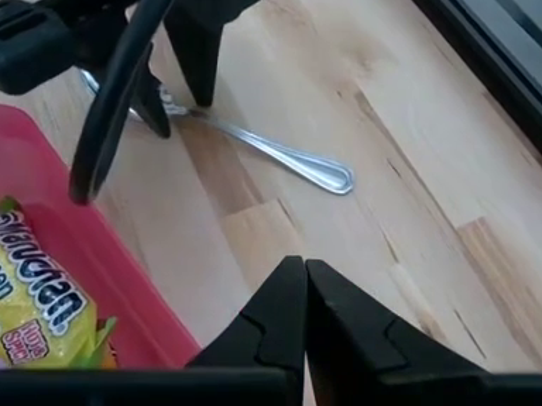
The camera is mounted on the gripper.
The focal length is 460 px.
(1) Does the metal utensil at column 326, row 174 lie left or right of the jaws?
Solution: Right
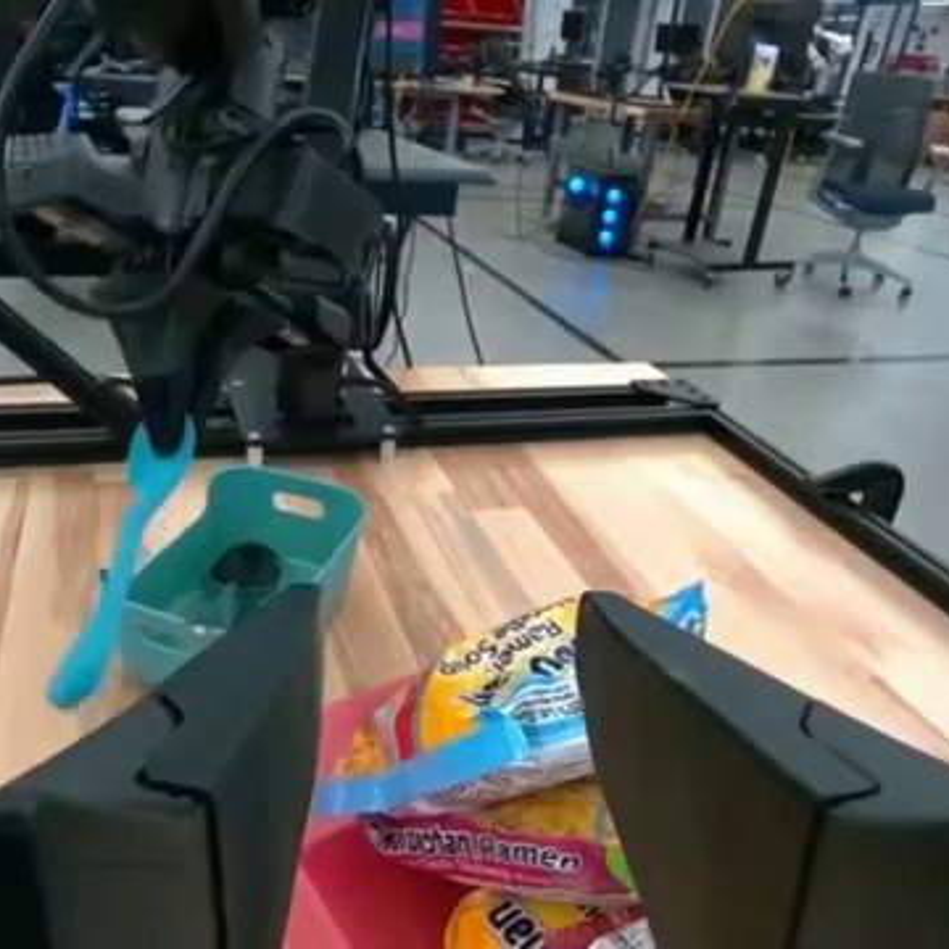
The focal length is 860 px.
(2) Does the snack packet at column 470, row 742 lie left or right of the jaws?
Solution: Right
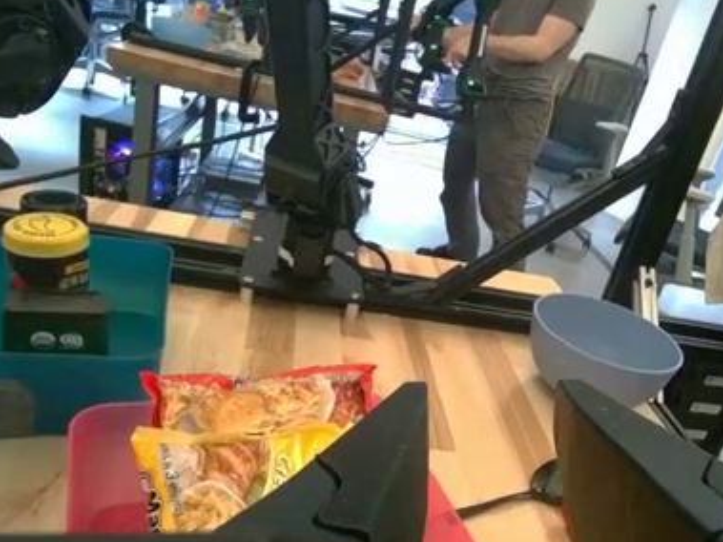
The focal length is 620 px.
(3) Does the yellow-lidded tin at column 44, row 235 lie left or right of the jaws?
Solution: Left
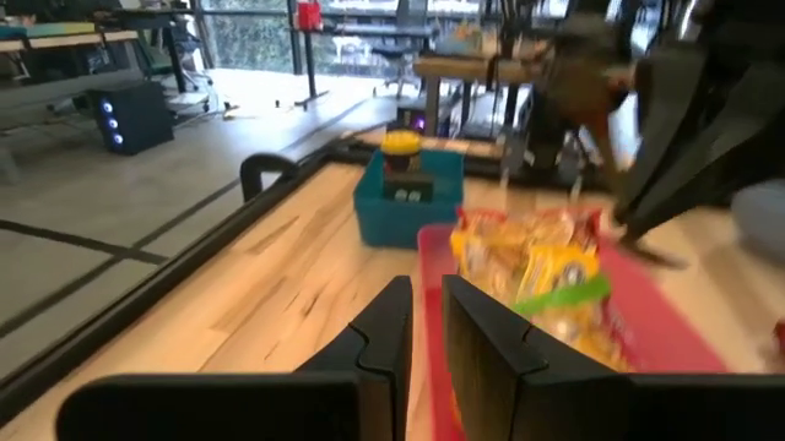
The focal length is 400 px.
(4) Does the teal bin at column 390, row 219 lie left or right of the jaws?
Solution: Left
